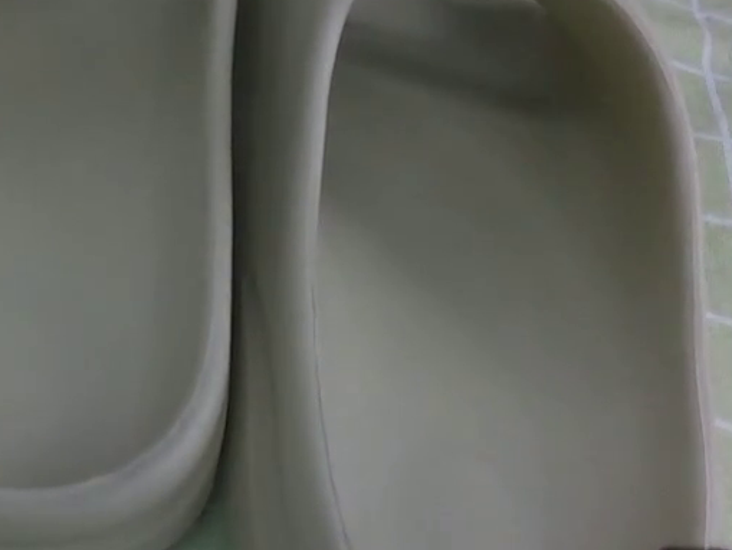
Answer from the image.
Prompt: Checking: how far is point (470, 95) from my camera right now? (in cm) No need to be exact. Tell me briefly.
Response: It's about 31cm away.

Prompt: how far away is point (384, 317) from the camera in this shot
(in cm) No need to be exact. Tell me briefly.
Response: Around 27cm.

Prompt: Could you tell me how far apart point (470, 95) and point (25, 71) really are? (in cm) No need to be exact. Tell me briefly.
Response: Roughly 10cm in a straight line.

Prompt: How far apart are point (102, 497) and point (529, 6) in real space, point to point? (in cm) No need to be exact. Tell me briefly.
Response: I'd say 16cm.

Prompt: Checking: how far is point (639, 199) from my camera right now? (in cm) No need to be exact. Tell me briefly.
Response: The camera is 28cm from point (639, 199).

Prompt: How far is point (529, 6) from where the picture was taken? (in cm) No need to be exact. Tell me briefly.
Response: I'd say 30cm.

